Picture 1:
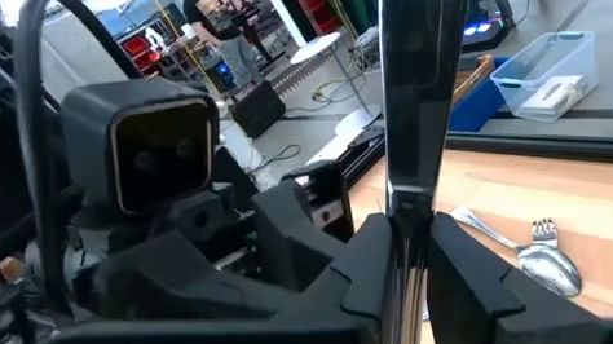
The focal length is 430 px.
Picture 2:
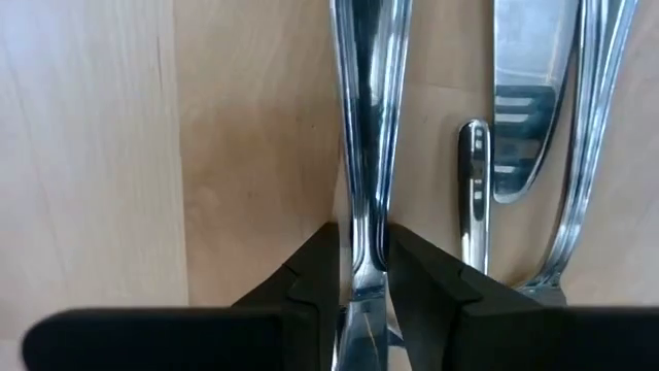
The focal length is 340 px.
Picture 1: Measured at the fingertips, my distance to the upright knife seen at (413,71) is 1.7 inches.
